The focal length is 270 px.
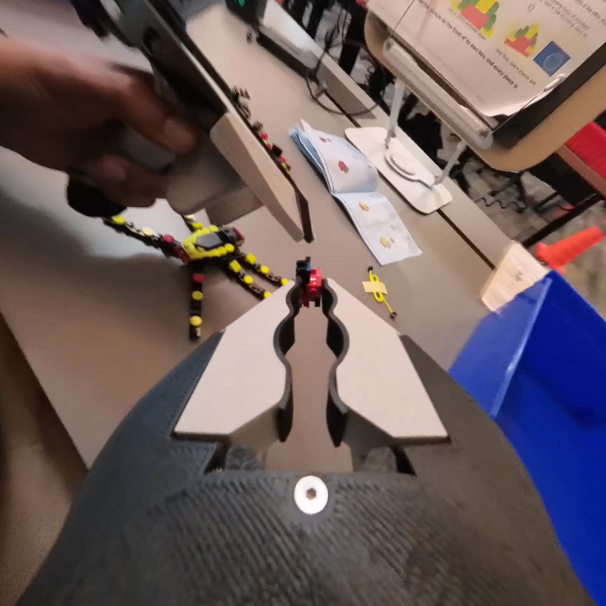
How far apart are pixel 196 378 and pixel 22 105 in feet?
0.592

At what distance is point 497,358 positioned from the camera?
0.756 feet

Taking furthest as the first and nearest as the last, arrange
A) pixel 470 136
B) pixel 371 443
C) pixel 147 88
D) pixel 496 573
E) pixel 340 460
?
pixel 470 136 → pixel 340 460 → pixel 147 88 → pixel 371 443 → pixel 496 573

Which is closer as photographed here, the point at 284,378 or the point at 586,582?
the point at 284,378

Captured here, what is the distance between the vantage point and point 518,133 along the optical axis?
35.5 centimetres

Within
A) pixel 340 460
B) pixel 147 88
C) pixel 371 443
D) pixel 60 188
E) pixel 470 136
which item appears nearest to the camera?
pixel 371 443

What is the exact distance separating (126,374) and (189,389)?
14.8 cm

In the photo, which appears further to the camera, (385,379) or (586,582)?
(586,582)

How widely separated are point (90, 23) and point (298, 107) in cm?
39.9

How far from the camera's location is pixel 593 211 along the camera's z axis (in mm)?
4483

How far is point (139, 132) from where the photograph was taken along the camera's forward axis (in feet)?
0.466

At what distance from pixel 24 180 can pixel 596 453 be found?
646mm

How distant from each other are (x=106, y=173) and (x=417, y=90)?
440mm

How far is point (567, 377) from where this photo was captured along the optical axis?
352 millimetres

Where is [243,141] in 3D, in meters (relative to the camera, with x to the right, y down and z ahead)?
(-0.027, -0.075, 0.130)

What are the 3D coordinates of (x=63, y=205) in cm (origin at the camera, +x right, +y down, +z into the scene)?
(-19.6, -8.0, 23.5)

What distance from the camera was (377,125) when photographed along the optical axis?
2.007 feet

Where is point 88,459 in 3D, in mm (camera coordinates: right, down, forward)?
(-123, 90, 162)

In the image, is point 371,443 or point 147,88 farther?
point 147,88

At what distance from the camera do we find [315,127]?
1.599ft

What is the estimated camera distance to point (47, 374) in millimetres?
175

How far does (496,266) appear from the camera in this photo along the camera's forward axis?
19.64 inches

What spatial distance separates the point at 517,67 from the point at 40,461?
0.599m
